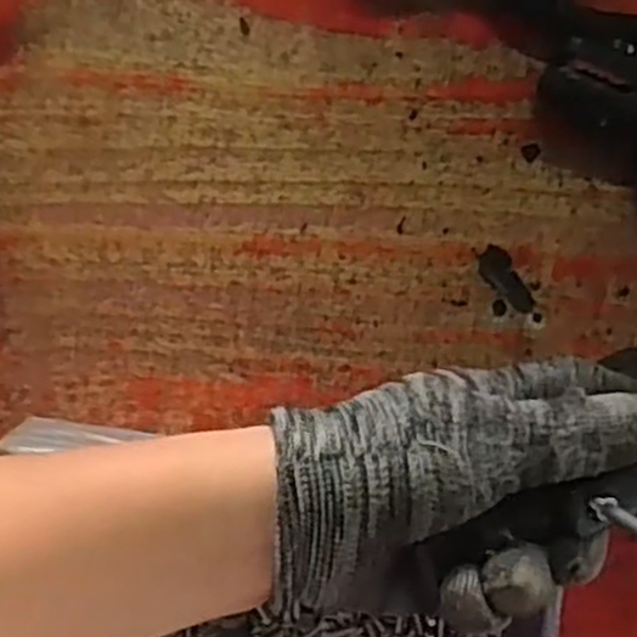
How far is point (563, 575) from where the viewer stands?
0.257 meters

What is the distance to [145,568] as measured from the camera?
25.2 centimetres

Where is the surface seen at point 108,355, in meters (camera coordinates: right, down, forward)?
(-0.079, 0.014, 0.345)

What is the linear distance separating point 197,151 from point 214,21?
4.8 cm

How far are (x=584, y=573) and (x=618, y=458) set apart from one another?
0.117ft

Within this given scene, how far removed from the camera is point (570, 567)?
0.257m

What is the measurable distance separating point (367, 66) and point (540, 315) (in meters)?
0.117

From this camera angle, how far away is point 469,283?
35.2 cm

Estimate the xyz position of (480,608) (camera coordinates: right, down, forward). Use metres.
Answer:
(0.045, 0.080, 0.243)

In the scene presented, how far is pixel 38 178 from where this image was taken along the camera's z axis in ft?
1.120

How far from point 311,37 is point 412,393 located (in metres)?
0.156

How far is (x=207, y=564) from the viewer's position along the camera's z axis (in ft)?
0.834

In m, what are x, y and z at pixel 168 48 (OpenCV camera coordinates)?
(-0.055, -0.100, 0.341)

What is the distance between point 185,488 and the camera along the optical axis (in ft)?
0.815

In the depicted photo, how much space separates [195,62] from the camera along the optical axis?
1.122ft

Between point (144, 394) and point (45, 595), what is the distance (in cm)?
11.1

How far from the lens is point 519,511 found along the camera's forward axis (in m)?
0.258

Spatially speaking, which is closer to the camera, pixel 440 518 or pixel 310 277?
pixel 440 518

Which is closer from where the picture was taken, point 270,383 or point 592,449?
point 592,449

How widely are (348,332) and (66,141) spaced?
0.415ft
